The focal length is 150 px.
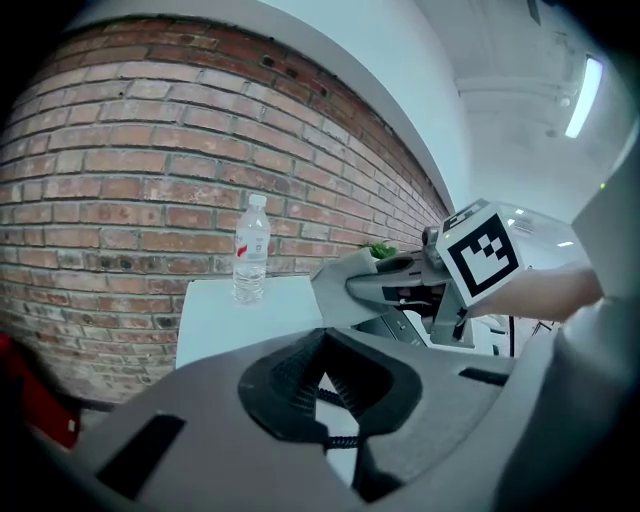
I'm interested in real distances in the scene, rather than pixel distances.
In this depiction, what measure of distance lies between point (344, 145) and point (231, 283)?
1.873ft

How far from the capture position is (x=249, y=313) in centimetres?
27.9

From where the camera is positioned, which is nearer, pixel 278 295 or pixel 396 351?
pixel 396 351

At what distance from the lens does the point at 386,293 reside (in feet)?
0.523

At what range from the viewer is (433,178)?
2.799ft

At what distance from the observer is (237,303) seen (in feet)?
0.979

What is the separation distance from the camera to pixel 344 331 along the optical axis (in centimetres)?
10.3

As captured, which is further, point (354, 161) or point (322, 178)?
point (354, 161)

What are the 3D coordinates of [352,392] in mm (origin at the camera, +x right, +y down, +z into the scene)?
(18, 81, 70)

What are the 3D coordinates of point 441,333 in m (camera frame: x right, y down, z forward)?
(0.135, 0.088, 0.132)

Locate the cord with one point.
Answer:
[329, 398]

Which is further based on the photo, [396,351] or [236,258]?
[236,258]

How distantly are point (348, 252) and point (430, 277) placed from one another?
0.518m

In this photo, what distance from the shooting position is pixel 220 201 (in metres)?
0.313

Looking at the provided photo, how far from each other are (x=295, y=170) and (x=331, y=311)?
1.261 ft

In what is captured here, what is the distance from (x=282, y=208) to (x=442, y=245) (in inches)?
15.56

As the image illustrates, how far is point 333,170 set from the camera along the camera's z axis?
1.542 feet

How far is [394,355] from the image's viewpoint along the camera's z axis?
0.195 ft
